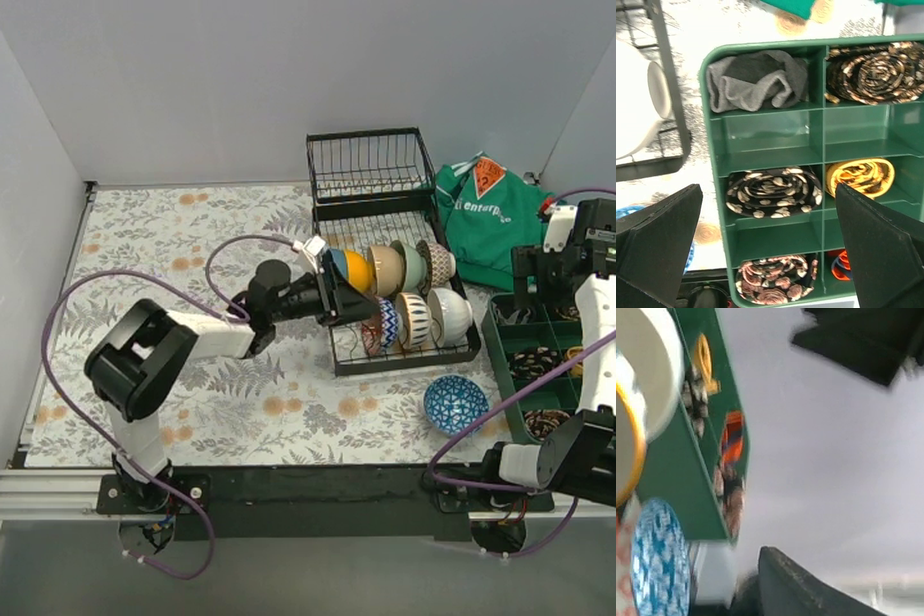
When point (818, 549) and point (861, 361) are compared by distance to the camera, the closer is point (861, 361).
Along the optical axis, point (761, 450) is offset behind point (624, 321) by 46.6 centimeters.
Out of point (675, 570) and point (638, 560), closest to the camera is point (638, 560).
